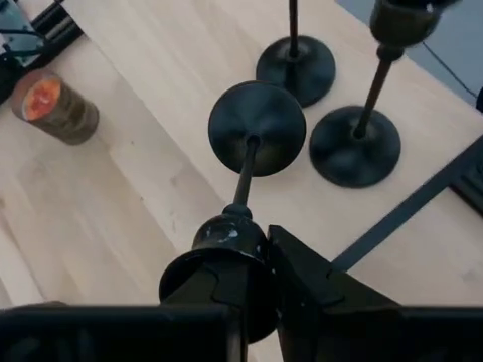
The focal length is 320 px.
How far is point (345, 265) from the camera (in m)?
0.212
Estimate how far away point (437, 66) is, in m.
1.255
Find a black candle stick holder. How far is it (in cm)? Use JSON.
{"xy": [296, 63], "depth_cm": 26.2}
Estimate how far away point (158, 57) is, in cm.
32.0
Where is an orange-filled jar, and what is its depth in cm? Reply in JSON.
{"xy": [50, 106], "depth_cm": 41.8}
